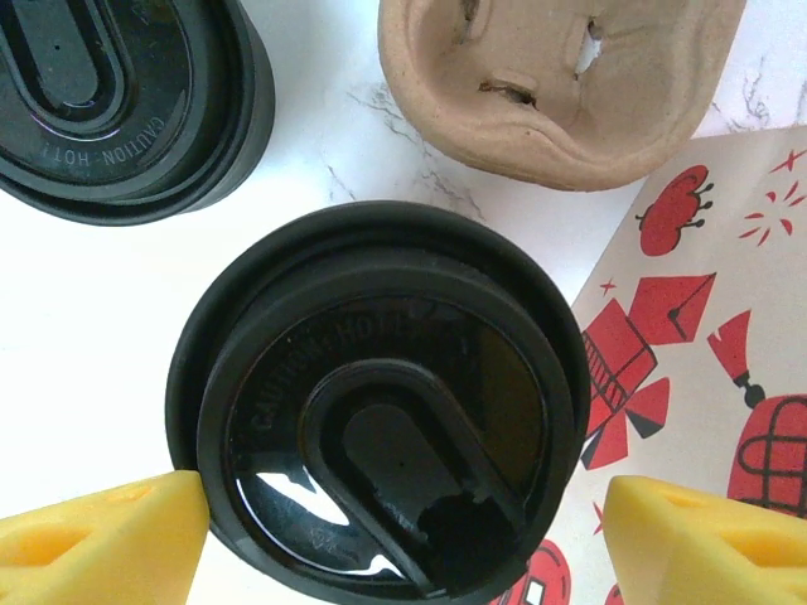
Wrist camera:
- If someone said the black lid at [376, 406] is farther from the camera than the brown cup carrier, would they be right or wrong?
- wrong
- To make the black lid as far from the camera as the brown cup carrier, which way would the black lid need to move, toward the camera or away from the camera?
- away from the camera
